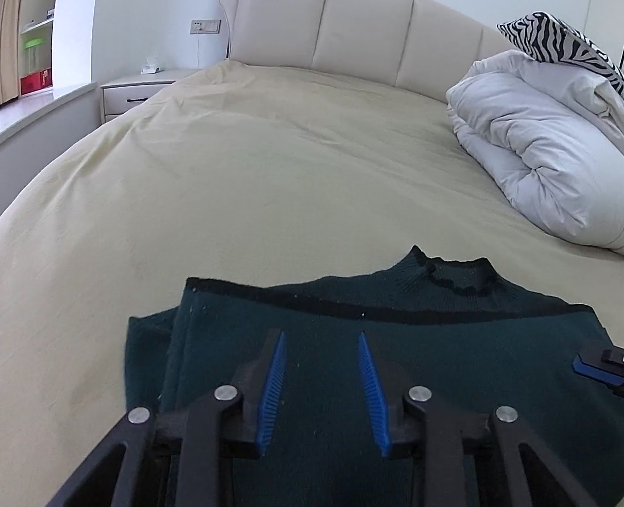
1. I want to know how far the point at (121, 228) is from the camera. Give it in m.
0.227
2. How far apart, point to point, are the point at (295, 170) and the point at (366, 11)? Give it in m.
1.287
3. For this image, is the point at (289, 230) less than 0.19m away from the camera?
No.
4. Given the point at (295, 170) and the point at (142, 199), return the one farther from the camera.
point at (295, 170)
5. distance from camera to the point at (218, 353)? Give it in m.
0.159
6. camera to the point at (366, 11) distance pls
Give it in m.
1.049
